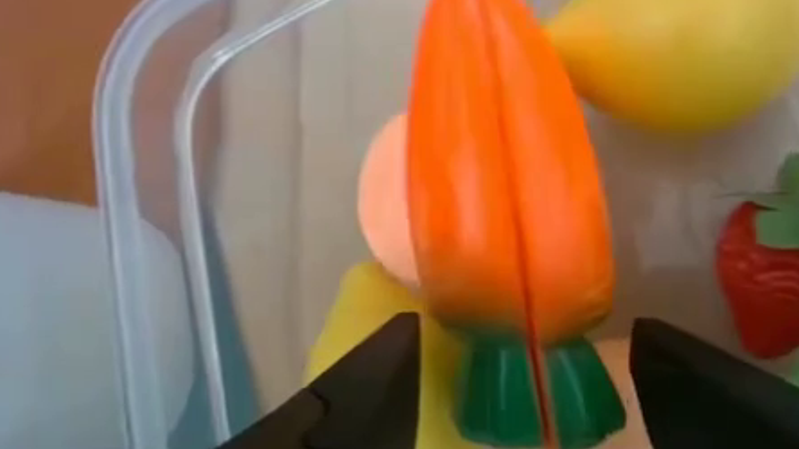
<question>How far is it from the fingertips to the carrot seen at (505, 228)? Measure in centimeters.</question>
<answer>2.3</answer>
